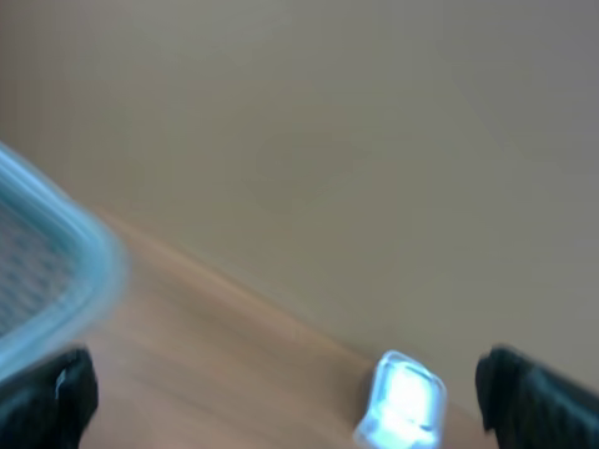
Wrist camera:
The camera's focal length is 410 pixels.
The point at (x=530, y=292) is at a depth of 60.6 centimeters.
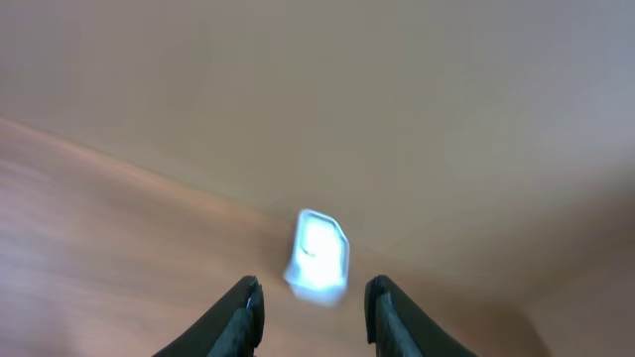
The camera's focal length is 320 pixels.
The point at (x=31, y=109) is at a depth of 54.9 centimeters.
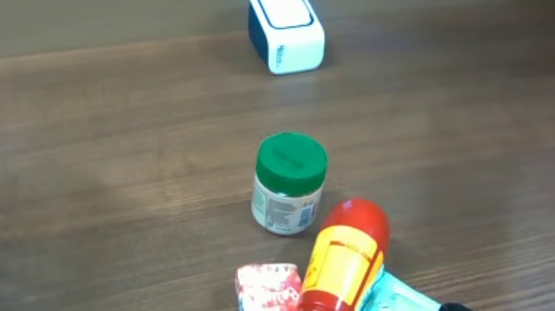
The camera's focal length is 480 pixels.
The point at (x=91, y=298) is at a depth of 40.5 centimeters.
